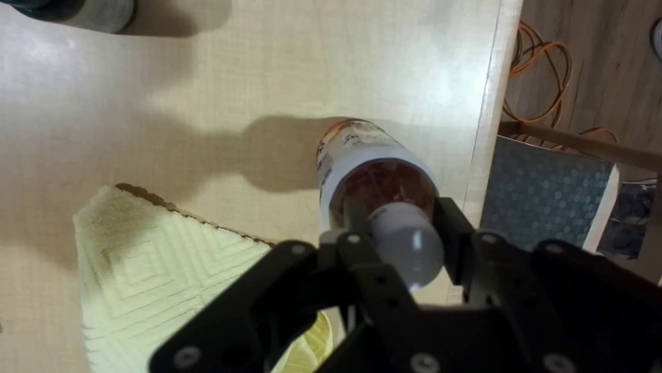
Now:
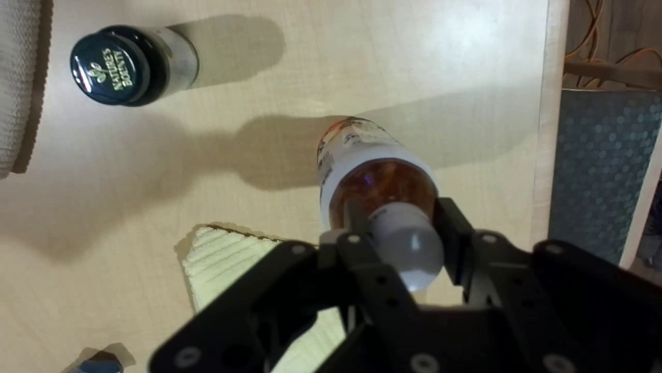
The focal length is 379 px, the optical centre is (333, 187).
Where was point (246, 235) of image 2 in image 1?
[154, 203]
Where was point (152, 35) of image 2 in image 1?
out of view
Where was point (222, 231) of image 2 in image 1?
[128, 193]
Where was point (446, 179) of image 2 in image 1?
hidden
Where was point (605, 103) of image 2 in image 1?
[555, 162]
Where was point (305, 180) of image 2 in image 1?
[230, 156]
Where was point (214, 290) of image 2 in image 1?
[100, 253]
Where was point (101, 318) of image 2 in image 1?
out of view
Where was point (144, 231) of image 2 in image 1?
[42, 179]
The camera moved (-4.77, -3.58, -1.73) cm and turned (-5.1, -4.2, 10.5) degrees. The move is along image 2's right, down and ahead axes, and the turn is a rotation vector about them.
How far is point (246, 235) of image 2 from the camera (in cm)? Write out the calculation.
In image 1: (154, 203)
Lens distortion: small
With the camera's turn undone = (154, 203) rotated by (5.1, 4.2, -10.5) degrees = (190, 198)
Parallax in x = 190 - 246 = -56 px
Pixels from centre = 190 - 333 = -143 px
Depth = (focal length * move right - pixels from centre * move ahead) / parallax = (379 * (-4.77) - (-143) * (-1.73)) / (-56) = (-1807.83 - 247.39) / (-56) = -2055.22 / (-56) = 36.7 cm
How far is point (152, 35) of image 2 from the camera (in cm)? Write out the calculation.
In image 1: out of view, so can't triangulate
Depth: about 24.5 cm
